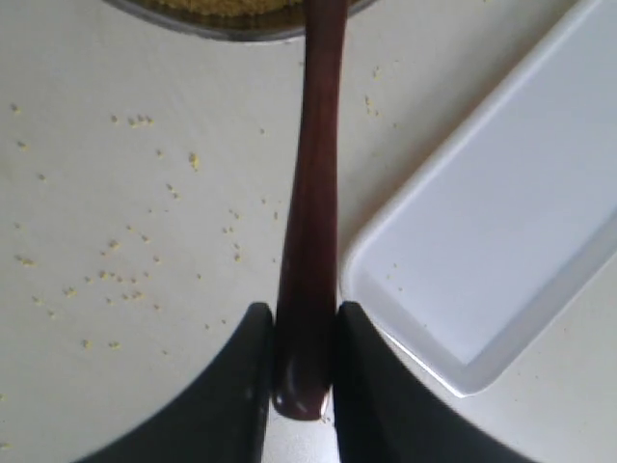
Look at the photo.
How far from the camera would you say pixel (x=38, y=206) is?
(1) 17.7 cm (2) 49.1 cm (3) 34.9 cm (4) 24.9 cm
(1)
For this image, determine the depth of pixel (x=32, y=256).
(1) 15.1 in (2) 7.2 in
(2)
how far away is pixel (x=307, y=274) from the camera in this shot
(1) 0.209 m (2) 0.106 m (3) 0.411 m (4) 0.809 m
(2)
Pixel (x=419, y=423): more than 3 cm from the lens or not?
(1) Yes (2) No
(1)
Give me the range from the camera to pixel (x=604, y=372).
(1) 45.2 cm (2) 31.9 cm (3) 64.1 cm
(1)
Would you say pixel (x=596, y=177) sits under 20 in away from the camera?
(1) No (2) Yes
(2)
